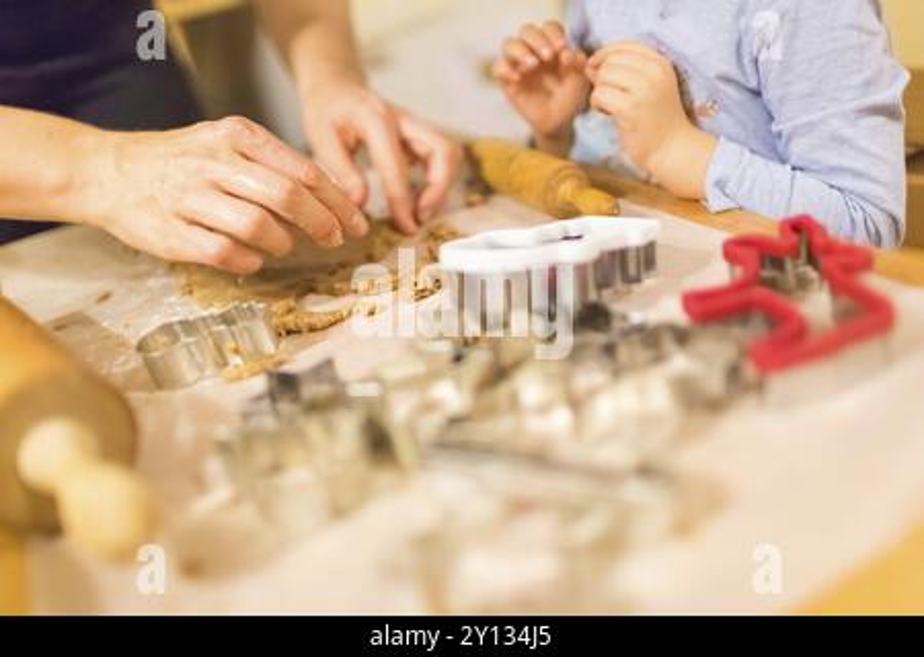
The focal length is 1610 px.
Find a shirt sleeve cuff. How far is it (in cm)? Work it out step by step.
Position in the image: (723, 177)
Endpoints: (717, 210), (732, 142)
Apparent span = √((732 - 717)² + (210 - 142)²) = 70 px
Actual span ≈ 4.9 cm
Depth = focal length × actual span / apparent span = 1610 × 4.9 / 70 = 112.7 cm
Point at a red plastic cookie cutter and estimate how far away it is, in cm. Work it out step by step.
Position in the image: (783, 308)
Endpoints: (686, 294), (892, 304)
Apparent span = √((892 - 686)² + (304 - 294)²) = 206 px
Actual span ≈ 12.0 cm
Depth = focal length × actual span / apparent span = 1610 × 12.0 / 206 = 93.8 cm
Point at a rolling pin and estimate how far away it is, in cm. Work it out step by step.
Position in the image: (541, 179)
Endpoints: (469, 150), (619, 212)
Apparent span = √((619 - 469)² + (212 - 150)²) = 162 px
Actual span ≈ 11.7 cm
Depth = focal length × actual span / apparent span = 1610 × 11.7 / 162 = 116.3 cm
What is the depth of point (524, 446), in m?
0.866
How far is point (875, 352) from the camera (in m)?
0.904
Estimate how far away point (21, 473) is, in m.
0.866
